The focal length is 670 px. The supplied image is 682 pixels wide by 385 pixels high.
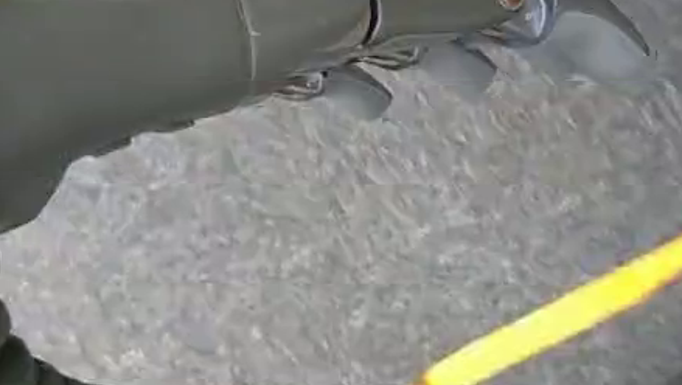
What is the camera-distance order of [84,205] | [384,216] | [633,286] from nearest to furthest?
[633,286], [384,216], [84,205]

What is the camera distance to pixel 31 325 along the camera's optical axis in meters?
1.406

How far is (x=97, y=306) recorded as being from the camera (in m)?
1.301

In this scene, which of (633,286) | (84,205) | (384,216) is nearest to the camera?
(633,286)

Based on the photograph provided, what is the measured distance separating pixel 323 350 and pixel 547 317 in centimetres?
35.7

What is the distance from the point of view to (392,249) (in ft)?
3.097

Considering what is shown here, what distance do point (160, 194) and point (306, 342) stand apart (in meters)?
0.376

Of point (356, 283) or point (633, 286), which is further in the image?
point (356, 283)

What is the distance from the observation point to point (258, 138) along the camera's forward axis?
1077 mm

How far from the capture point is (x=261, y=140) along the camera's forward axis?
1.074 metres

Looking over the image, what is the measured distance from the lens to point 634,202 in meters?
0.754

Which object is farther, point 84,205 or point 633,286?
point 84,205

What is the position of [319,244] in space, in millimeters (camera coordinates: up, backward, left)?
(-79, -1015, 29)

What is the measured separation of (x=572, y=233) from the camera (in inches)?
31.38

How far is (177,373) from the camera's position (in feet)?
3.895

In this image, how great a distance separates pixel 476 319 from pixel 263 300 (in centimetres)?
36.4

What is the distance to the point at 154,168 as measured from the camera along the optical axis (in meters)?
1.209

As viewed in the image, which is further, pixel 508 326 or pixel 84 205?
pixel 84 205

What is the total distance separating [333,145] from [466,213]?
234 mm

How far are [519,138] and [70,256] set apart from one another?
90.3 centimetres

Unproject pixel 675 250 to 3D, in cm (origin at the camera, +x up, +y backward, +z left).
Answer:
(-6.7, -72.7, -39.1)

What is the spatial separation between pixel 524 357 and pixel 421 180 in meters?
0.276

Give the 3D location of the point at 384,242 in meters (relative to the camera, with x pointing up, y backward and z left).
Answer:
(-0.072, -0.951, -0.064)
